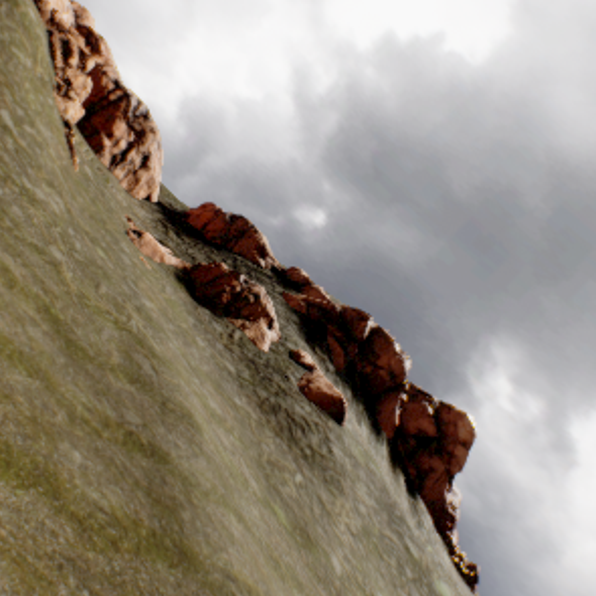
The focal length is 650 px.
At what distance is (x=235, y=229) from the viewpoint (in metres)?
48.6

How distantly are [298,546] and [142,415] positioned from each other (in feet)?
24.3

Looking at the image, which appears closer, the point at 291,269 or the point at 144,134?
the point at 144,134

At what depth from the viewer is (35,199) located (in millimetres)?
20419

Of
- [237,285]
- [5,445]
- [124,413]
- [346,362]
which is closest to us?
[5,445]

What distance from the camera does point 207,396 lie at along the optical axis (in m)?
22.5

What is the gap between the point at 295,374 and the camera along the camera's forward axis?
3352 cm

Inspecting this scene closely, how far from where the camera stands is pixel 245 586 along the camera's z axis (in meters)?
12.5

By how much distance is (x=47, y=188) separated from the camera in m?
22.6

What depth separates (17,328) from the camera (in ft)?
43.1

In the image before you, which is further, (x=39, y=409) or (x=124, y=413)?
(x=124, y=413)

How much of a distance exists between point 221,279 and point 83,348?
67.8 feet

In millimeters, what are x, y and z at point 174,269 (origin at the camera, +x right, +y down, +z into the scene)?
(-6823, -1660, 35201)

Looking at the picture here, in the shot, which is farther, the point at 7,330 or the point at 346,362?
the point at 346,362

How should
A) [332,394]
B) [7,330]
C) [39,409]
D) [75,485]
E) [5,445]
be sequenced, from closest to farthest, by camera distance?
[5,445] < [75,485] < [39,409] < [7,330] < [332,394]

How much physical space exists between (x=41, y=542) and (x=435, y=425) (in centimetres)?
4434

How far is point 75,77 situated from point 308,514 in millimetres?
26100

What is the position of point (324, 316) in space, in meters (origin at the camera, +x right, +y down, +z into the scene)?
(1.65, 1.06, 43.40)

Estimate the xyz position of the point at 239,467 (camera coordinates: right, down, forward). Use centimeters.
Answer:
(-181, 502, 1984)

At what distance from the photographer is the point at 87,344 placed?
16.1m

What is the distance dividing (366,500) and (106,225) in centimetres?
1685

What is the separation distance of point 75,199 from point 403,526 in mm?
21261

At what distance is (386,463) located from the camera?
137 feet
